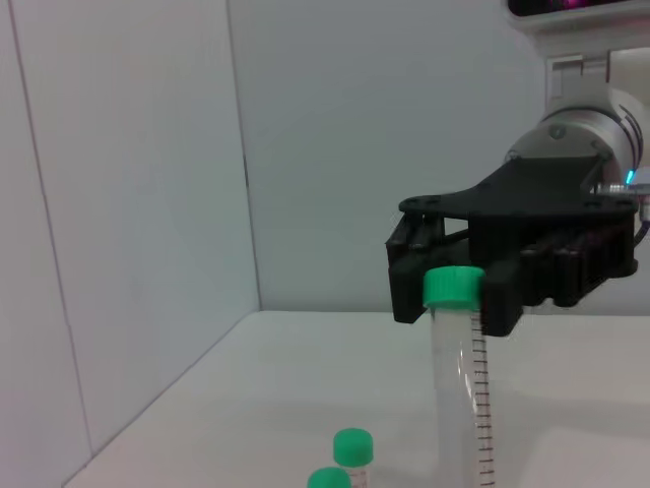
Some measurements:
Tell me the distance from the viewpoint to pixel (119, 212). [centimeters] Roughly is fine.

Around 58 cm.

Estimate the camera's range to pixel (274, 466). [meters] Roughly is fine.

Pixel (274, 466) sits about 0.51 m away.

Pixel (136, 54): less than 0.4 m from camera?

nope

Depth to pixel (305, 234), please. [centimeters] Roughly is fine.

It's 88 cm away.

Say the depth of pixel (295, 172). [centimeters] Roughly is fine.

Looks like 86 cm.

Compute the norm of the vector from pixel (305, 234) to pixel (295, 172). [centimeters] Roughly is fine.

Roughly 9 cm in a straight line.

